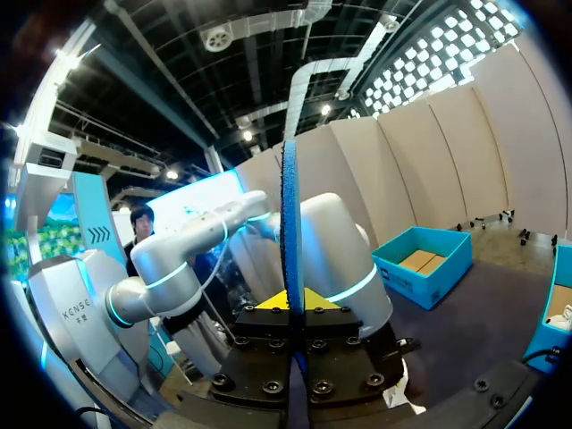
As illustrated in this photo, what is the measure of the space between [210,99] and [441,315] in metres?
5.33

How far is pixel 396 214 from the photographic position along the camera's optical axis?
6.694 feet

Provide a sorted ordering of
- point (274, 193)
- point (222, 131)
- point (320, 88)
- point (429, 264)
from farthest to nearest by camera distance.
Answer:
point (222, 131) > point (320, 88) > point (274, 193) > point (429, 264)

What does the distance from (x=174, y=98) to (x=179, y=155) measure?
7.410 feet

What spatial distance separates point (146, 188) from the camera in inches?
181.99

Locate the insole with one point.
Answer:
(289, 222)

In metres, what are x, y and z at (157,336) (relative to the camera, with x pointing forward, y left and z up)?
(1.321, 1.541, -1.274)

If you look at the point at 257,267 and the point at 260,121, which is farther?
the point at 260,121

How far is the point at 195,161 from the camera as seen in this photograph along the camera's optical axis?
515.1cm

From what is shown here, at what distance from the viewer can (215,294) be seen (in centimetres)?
201.7

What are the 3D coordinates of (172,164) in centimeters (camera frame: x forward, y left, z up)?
(487.4, 407.3, 180.5)

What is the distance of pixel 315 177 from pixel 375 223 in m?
0.81

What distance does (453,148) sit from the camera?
165.7 cm

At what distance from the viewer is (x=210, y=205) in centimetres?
172.3

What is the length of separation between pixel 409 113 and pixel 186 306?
2.70 m

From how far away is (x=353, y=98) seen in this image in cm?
495.8

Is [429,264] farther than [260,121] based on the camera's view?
No

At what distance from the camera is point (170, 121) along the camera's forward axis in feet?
10.42
